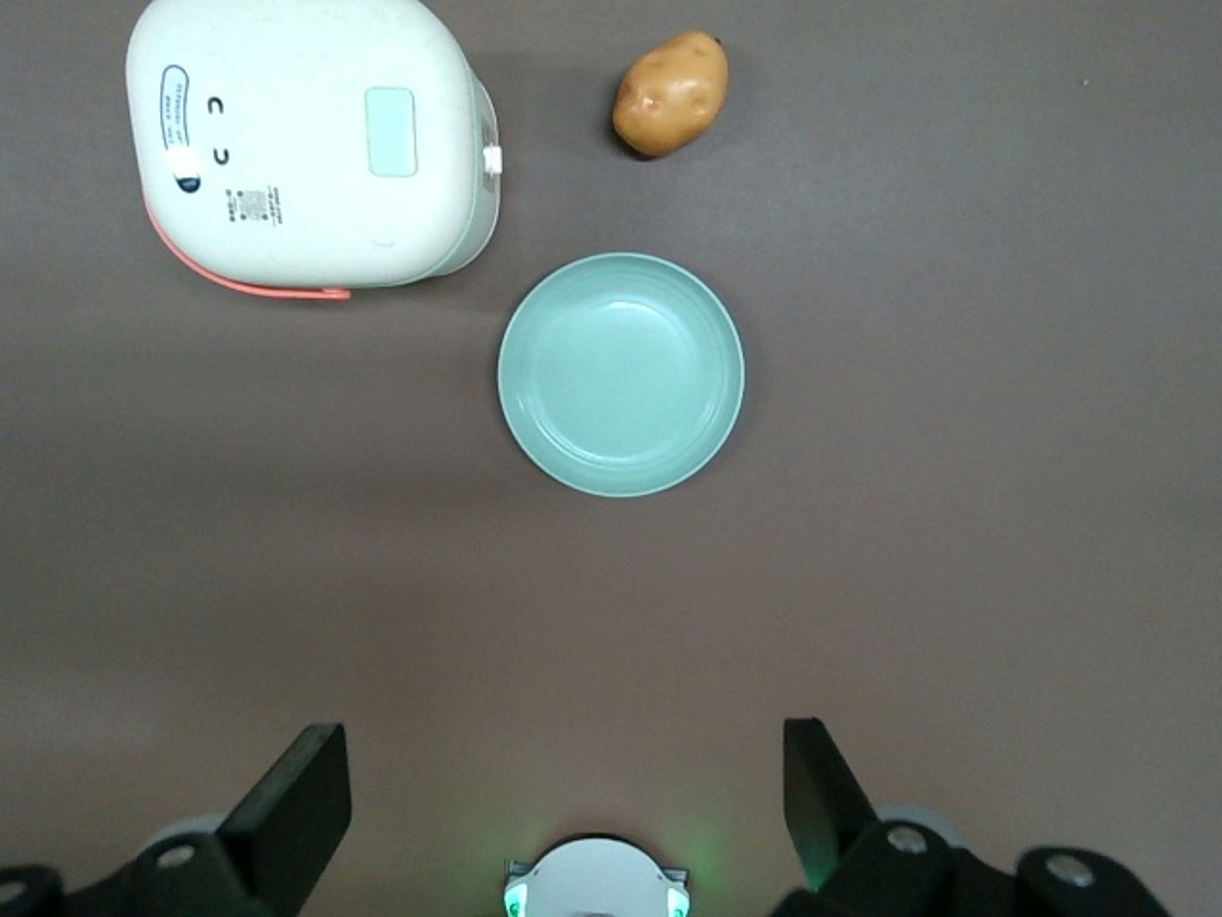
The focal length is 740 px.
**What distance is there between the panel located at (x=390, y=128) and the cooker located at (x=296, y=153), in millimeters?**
I get 53 mm.

